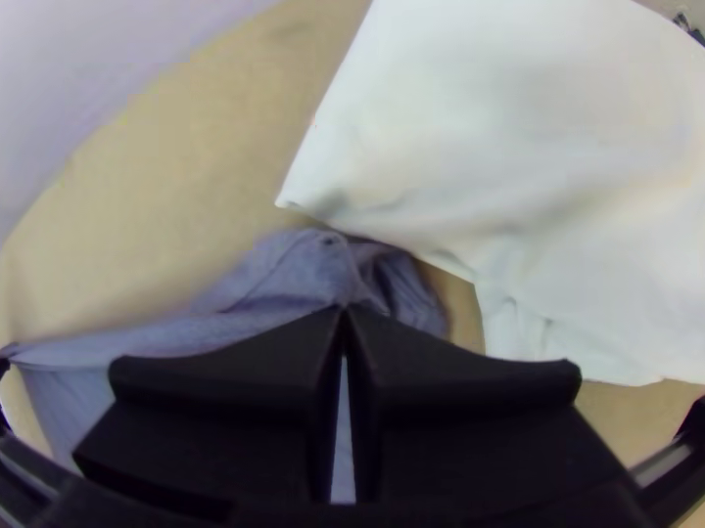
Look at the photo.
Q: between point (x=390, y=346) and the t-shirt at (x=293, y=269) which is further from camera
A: t-shirt at (x=293, y=269)
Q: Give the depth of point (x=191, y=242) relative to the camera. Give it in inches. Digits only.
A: 8.9
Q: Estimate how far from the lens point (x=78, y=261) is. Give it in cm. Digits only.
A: 26.4
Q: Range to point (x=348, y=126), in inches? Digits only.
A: 6.3
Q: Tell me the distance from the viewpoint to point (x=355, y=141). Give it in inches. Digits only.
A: 6.3
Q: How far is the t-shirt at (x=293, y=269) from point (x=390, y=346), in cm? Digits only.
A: 13.8
